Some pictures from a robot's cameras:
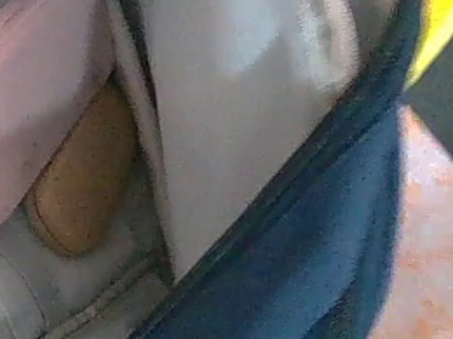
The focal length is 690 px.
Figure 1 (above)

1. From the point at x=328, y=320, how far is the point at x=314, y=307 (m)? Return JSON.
{"estimate_m": 0.013}
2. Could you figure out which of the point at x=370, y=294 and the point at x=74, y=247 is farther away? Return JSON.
{"estimate": "point at x=74, y=247"}
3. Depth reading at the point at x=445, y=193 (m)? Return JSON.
{"estimate_m": 0.736}
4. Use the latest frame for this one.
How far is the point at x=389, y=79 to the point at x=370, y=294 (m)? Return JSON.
{"estimate_m": 0.077}
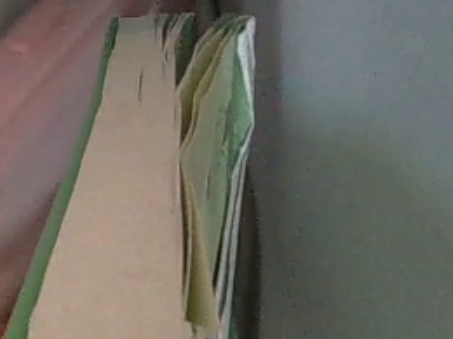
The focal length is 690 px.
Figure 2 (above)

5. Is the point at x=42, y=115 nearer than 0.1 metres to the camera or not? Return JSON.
{"estimate": false}
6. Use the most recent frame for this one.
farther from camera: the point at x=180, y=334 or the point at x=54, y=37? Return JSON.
{"estimate": "point at x=54, y=37"}
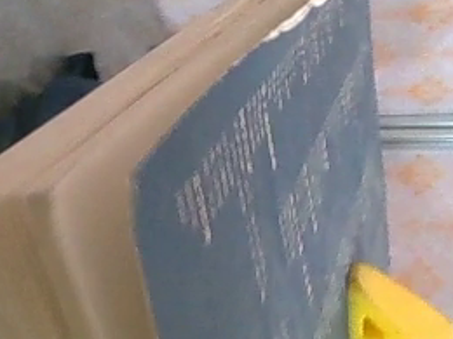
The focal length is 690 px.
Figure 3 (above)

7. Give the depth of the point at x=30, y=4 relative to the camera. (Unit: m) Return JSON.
{"estimate_m": 0.493}
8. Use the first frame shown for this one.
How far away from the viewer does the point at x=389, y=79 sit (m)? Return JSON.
{"estimate_m": 0.157}
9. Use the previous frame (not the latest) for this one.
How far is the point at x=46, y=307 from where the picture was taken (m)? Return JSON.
{"estimate_m": 0.073}
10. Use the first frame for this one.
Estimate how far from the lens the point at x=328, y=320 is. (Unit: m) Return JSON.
{"estimate_m": 0.213}
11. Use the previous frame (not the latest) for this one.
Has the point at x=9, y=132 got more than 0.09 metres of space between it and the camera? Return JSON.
{"estimate": true}
